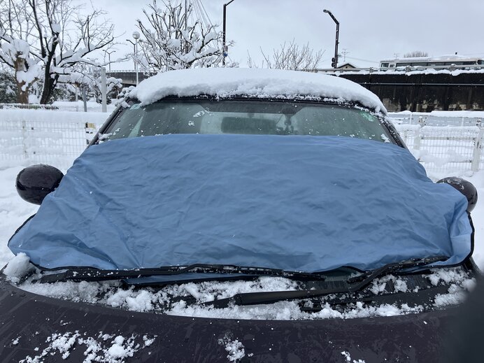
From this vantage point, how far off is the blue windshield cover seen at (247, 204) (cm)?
148.7 centimeters.

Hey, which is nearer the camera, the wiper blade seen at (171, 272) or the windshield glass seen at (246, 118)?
The wiper blade.

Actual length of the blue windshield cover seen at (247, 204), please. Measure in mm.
1336 millimeters.

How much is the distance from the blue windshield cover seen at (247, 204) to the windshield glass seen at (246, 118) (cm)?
57.1 centimeters.

